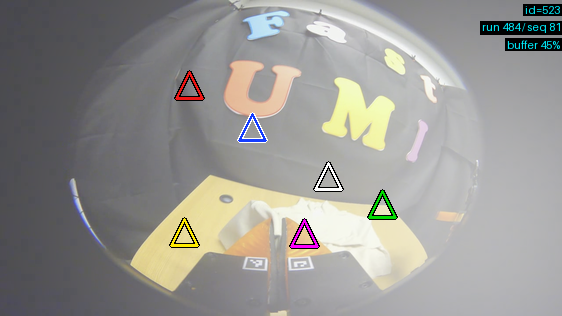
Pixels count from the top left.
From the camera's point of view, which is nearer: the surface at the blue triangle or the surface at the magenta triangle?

the surface at the magenta triangle

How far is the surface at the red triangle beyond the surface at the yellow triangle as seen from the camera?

0.179 m

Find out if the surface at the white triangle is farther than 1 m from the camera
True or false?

false

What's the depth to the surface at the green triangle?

0.672 m

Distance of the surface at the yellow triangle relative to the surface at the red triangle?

0.643 m

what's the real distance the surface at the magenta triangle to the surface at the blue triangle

0.505 m

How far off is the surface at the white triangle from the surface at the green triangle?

0.490 m

